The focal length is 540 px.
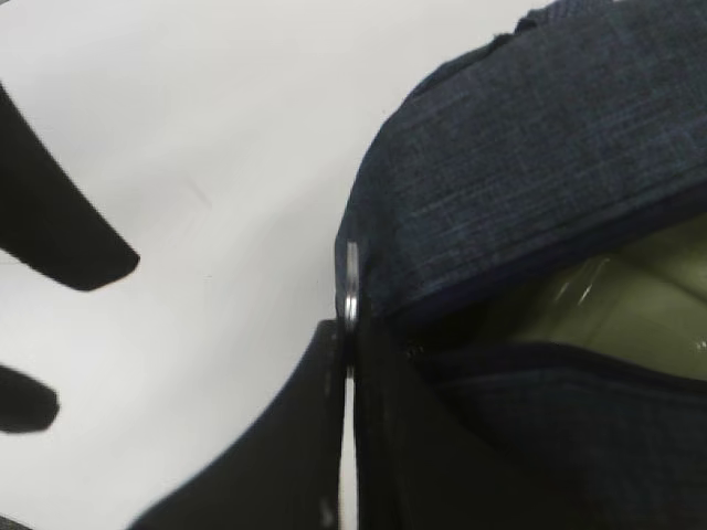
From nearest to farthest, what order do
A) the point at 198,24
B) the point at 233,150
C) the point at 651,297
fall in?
the point at 651,297
the point at 233,150
the point at 198,24

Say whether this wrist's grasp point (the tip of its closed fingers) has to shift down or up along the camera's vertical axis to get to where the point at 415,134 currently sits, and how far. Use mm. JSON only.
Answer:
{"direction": "up", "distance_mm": 53}

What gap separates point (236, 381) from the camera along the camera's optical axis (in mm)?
283

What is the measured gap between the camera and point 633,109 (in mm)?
114

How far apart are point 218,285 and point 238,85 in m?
0.186

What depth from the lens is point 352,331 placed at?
0.359 feet

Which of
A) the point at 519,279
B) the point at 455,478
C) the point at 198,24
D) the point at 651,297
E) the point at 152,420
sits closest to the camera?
the point at 455,478

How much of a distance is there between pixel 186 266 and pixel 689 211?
275 mm

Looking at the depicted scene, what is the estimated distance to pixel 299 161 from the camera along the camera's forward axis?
1.218 feet

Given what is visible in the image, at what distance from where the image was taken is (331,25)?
46.6 centimetres

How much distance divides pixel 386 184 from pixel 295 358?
6.80 inches

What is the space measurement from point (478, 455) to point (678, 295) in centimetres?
13.9

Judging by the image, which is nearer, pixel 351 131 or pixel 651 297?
pixel 651 297

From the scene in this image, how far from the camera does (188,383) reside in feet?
0.935

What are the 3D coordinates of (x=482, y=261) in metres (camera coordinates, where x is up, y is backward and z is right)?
(-0.004, -0.122, 0.028)

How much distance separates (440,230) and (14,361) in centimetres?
27.9

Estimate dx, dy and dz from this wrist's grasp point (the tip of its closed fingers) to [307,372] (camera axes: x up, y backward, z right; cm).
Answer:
(0.4, 2.8, -0.7)

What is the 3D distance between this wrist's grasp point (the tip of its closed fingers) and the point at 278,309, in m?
0.189

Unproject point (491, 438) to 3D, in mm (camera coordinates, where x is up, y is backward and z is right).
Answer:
(-39, -109, 27)

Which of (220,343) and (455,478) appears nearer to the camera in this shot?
(455,478)

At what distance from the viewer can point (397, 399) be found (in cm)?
8.5

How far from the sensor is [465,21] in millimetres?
456

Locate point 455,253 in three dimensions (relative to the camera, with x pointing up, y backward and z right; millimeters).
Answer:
(-2, -125, 23)

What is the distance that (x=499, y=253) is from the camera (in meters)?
0.121

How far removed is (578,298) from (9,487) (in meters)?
0.274

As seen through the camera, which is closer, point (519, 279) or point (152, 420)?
point (519, 279)

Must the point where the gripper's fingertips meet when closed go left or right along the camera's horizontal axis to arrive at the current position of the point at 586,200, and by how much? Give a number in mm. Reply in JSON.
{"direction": "right", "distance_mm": 50}
